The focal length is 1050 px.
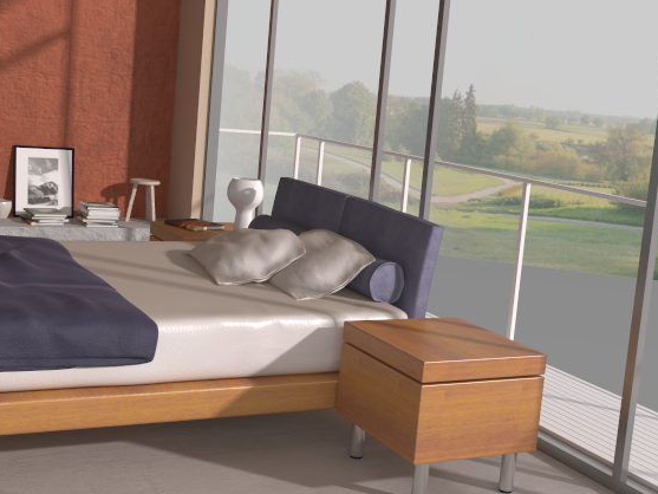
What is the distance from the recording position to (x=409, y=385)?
3842mm

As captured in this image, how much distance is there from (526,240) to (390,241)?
20.2 m

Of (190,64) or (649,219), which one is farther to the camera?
(190,64)

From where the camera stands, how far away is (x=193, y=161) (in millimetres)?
8342

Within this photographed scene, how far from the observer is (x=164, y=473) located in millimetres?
4035

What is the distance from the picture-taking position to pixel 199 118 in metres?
8.26

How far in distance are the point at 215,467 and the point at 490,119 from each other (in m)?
21.1

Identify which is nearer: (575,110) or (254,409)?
(254,409)

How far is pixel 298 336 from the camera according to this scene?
14.2ft

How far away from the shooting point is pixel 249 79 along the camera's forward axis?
25576mm

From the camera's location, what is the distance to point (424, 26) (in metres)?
24.5

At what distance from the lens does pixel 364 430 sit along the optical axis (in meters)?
4.15

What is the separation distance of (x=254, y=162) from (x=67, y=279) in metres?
21.4

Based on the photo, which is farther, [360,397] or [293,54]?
[293,54]

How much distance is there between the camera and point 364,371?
4.14m

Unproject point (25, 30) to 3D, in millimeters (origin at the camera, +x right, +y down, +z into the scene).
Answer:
(-2320, -1661, 8122)

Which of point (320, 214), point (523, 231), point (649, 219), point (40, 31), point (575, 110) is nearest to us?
point (649, 219)

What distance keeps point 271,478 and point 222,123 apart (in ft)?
73.1

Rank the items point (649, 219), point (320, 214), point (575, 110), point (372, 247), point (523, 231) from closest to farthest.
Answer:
point (649, 219), point (372, 247), point (320, 214), point (523, 231), point (575, 110)

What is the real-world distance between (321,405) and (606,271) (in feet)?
68.7

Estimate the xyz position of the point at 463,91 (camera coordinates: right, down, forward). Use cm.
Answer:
(317, -365, 2446)

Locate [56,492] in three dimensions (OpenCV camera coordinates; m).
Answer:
(-0.97, 0.87, 3.79)

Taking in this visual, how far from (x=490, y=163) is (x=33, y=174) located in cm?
1741
